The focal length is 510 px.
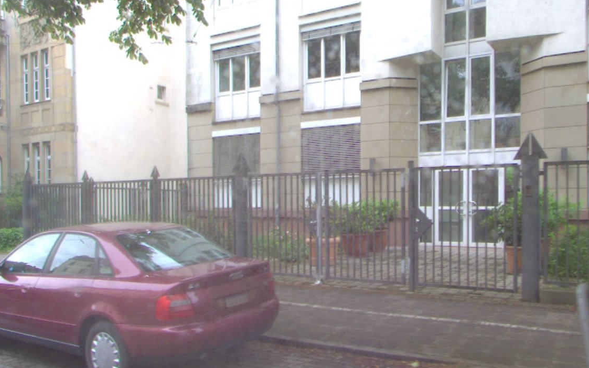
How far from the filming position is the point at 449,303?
723 centimetres

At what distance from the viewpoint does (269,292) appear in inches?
207

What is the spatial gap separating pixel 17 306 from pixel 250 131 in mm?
12718

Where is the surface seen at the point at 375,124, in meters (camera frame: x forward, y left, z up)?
(15.06, -2.41, 1.68)

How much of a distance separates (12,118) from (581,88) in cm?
2486

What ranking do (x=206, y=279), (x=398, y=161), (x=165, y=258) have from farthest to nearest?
(x=398, y=161), (x=165, y=258), (x=206, y=279)

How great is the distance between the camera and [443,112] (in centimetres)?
1454

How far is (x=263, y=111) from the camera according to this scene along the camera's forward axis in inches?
687

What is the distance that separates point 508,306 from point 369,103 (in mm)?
9247

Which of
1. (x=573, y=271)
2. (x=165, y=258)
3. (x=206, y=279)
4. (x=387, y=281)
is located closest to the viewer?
(x=206, y=279)

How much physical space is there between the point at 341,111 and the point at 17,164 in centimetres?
1785

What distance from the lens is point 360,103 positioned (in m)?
15.6

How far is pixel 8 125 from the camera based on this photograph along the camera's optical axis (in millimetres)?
26002

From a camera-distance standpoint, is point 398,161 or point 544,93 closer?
point 544,93

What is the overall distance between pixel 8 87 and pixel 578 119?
2524 cm

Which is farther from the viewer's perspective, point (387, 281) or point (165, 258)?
point (387, 281)

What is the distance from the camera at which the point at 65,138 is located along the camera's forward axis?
2367 cm

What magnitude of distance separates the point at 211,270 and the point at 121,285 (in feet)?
2.53

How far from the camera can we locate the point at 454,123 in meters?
14.9

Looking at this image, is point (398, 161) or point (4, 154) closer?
point (398, 161)

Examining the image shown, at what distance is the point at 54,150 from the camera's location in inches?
949

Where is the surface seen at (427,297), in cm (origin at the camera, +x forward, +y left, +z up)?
(782, -209, -170)

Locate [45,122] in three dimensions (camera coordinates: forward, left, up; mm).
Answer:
(24541, 11204, 2658)
